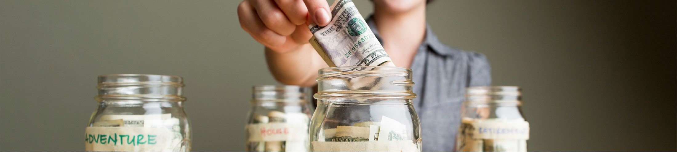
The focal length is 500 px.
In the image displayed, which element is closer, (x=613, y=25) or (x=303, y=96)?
(x=303, y=96)

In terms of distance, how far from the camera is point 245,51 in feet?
7.39

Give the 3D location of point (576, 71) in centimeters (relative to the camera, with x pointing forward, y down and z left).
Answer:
(242, -2, -116)

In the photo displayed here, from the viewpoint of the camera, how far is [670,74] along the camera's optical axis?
7.83ft

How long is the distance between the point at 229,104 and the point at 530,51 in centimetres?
145

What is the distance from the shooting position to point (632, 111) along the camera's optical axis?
2.42 metres

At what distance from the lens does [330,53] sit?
0.52m

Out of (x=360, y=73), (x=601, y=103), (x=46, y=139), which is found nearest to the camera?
(x=360, y=73)

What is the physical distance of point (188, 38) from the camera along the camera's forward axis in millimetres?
2176

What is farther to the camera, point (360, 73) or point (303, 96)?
point (303, 96)

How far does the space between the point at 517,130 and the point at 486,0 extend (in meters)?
1.85

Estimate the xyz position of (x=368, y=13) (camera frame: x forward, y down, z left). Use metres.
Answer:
(2.31, -0.29, -0.14)

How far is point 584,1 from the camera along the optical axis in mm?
2377

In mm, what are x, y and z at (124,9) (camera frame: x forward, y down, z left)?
(2086, -279, 901)

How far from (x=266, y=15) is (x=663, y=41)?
2.39m

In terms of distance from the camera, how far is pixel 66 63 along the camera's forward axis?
81.0 inches

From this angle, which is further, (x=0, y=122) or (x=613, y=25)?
(x=613, y=25)

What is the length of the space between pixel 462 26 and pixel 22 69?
192 cm

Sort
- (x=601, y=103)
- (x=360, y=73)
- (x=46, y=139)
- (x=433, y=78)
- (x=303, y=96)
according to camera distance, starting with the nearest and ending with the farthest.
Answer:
(x=360, y=73)
(x=303, y=96)
(x=433, y=78)
(x=46, y=139)
(x=601, y=103)

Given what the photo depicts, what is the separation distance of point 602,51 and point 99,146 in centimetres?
244

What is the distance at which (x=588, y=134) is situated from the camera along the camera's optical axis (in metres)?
2.45

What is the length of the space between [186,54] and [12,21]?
675mm

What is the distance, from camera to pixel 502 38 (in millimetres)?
2393
